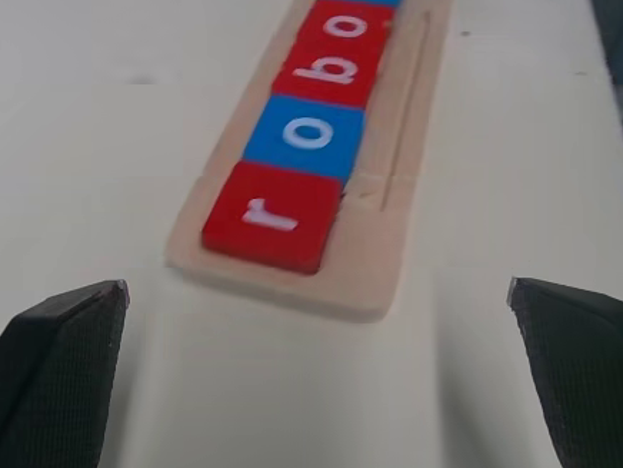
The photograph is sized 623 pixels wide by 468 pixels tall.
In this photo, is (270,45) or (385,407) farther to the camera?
(270,45)

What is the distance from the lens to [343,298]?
0.151 m

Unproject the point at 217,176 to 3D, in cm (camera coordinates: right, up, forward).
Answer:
(-2.9, 1.8, 17.5)

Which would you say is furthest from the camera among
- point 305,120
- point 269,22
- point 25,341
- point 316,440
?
point 269,22

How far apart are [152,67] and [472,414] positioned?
160 mm

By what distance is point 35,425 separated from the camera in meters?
0.065

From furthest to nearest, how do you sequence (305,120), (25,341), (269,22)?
(269,22) → (305,120) → (25,341)

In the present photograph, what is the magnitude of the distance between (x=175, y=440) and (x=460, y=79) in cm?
16.4

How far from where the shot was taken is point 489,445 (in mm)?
136

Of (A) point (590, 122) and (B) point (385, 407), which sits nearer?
(B) point (385, 407)

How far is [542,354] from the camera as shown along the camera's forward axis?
96mm

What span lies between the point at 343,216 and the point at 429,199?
1.24 inches

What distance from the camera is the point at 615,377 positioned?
7.7cm

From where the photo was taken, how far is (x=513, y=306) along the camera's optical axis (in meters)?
0.107

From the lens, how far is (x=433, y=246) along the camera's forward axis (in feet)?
0.555

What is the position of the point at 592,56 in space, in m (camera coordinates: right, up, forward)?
(0.111, 0.070, 0.234)

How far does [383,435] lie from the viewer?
5.34 inches

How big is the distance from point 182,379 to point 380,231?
0.069m

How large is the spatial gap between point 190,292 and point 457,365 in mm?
72

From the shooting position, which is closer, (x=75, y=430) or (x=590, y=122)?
(x=75, y=430)

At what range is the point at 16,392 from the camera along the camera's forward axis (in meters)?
0.063

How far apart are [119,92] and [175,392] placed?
4.57 inches

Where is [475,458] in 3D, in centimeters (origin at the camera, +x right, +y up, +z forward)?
(3.8, -5.3, 13.4)
